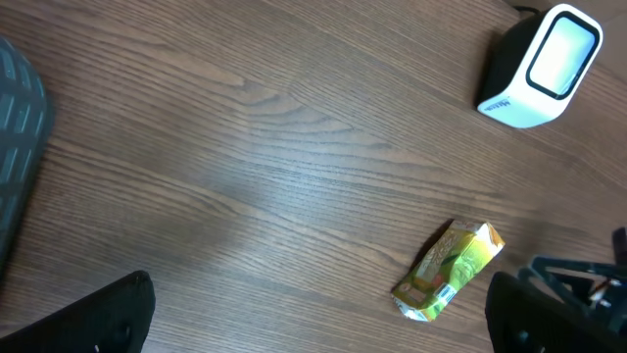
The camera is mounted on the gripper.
Give your best guess for how wide the carton is. Measure in cm. Return JSON. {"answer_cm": 6.3}
Find the distance between the carton and the camera. Measure in cm. Return JSON. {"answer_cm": 34.1}
Give an estimate of the overall length of the carton. Measure in cm. Return JSON. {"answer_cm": 14.0}
